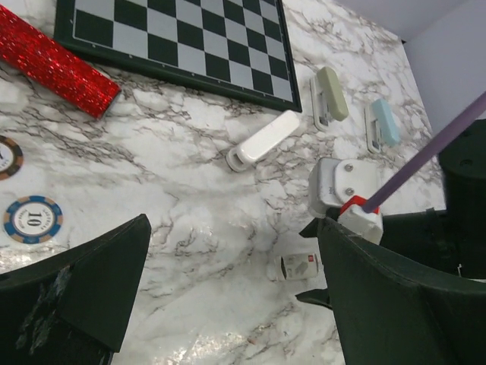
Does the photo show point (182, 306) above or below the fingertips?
below
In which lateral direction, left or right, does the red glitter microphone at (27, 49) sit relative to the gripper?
left
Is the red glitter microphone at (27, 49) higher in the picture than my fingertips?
yes
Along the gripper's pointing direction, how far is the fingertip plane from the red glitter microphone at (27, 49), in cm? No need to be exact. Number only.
16
